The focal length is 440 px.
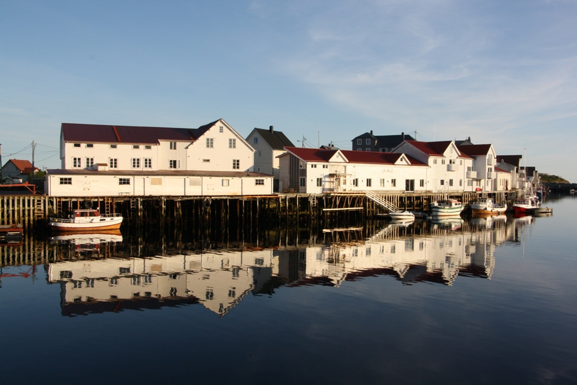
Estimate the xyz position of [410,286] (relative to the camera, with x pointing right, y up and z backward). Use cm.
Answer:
(602, -464, -2156)

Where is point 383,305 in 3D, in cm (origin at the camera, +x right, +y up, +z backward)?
(393, -469, -1811)

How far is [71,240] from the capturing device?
113 ft

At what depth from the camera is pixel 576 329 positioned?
15617 millimetres

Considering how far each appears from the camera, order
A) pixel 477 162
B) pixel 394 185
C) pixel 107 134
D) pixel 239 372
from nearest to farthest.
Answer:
pixel 239 372 → pixel 107 134 → pixel 394 185 → pixel 477 162

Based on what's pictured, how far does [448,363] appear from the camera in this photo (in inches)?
503

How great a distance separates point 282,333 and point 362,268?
12386mm

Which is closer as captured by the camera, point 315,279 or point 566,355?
point 566,355

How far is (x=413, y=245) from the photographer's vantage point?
3588 cm

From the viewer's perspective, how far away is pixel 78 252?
1162 inches

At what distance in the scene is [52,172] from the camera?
41.9m

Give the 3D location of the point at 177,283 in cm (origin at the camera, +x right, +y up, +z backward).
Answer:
(-535, -441, -2112)

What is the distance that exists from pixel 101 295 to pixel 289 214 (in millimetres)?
34736

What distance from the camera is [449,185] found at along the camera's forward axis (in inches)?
2837

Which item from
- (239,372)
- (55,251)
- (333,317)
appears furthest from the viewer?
(55,251)

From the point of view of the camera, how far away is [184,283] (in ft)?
69.7

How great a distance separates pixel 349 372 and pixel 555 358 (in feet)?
21.2

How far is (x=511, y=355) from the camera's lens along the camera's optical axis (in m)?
13.4

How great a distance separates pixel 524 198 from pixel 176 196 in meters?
62.5

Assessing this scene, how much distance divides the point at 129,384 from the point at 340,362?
19.0ft

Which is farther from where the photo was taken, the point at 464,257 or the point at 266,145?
the point at 266,145

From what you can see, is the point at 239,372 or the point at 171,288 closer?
the point at 239,372

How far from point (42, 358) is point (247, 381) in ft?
20.3
